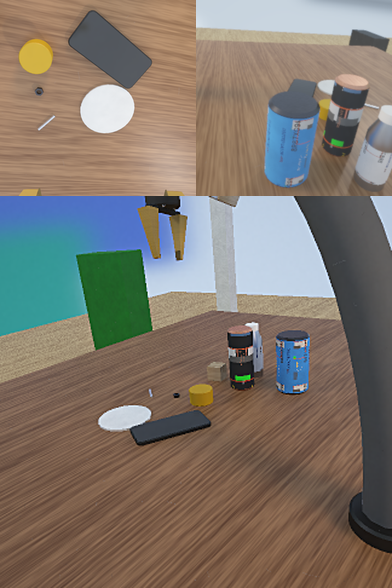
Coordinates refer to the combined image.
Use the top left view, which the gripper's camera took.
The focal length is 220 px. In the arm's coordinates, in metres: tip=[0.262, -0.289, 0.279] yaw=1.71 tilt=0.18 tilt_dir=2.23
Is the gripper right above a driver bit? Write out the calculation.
Driver bit: at (46, 122)
Spot straight below the gripper: (78, 52)
Gap right in the image ≈ -0.065 m
Gap up in the image ≈ -0.131 m
Image right, in the arm's axes = (cos(yaw), sin(yaw)) = (cos(1.71), sin(1.71)) = (-0.139, 0.990)
Image up, in the arm's axes = (-sin(yaw), cos(yaw)) = (-0.990, -0.139)
Move = gap right · image right + gap up · image up = -0.065 · (-0.139, 0.990) + (-0.131) · (-0.990, -0.139) = (0.139, -0.046) m
Goal = tip + move = (0.262, -0.289) + (0.139, -0.046) = (0.401, -0.335) m
Distance to move = √(0.139² + (-0.046)²) = 0.146 m
Lined up (within 0.02 m)? 0.146 ≥ 0.02, so no
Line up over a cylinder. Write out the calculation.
Cylinder: at (36, 56)
Spot straight below the gripper: (78, 52)
Gap right in the image ≈ -0.064 m
Gap up in the image ≈ 0.003 m
Image right, in the arm's axes = (cos(yaw), sin(yaw)) = (cos(1.71), sin(1.71)) = (-0.139, 0.990)
Image up, in the arm's axes = (-sin(yaw), cos(yaw)) = (-0.990, -0.139)
Move = gap right · image right + gap up · image up = -0.064 · (-0.139, 0.990) + 0.003 · (-0.990, -0.139) = (0.006, -0.064) m
Goal = tip + move = (0.262, -0.289) + (0.006, -0.064) = (0.268, -0.353) m
Distance to move = √(0.006² + (-0.064)²) = 0.064 m
Lined up before moving (within 0.02 m)? 0.064 ≥ 0.02, so no
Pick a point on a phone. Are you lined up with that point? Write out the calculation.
Phone: at (109, 50)
Spot straight below the gripper: (78, 52)
Gap right in the image ≈ 0.052 m
Gap up in the image ≈ 0.005 m
Image right, in the arm's axes = (cos(yaw), sin(yaw)) = (cos(1.71), sin(1.71)) = (-0.139, 0.990)
Image up, in the arm's axes = (-sin(yaw), cos(yaw)) = (-0.990, -0.139)
Move = gap right · image right + gap up · image up = 0.052 · (-0.139, 0.990) + 0.005 · (-0.990, -0.139) = (-0.012, 0.051) m
Goal = tip + move = (0.262, -0.289) + (-0.012, 0.051) = (0.250, -0.238) m
Distance to move = √((-0.012)² + 0.051²) = 0.052 m
Lined up (within 0.02 m)? 0.052 ≥ 0.02, so no
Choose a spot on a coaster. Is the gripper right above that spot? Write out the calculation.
Coaster: at (107, 108)
Spot straight below the gripper: (78, 52)
Gap right in the image ≈ 0.050 m
Gap up in the image ≈ -0.110 m
Image right, in the arm's axes = (cos(yaw), sin(yaw)) = (cos(1.71), sin(1.71)) = (-0.139, 0.990)
Image up, in the arm's axes = (-sin(yaw), cos(yaw)) = (-0.990, -0.139)
Move = gap right · image right + gap up · image up = 0.050 · (-0.139, 0.990) + (-0.110) · (-0.990, -0.139) = (0.102, 0.065) m
Goal = tip + move = (0.262, -0.289) + (0.102, 0.065) = (0.364, -0.224) m
Distance to move = √(0.102² + 0.065²) = 0.121 m
Lined up (within 0.02 m)? 0.121 ≥ 0.02, so no
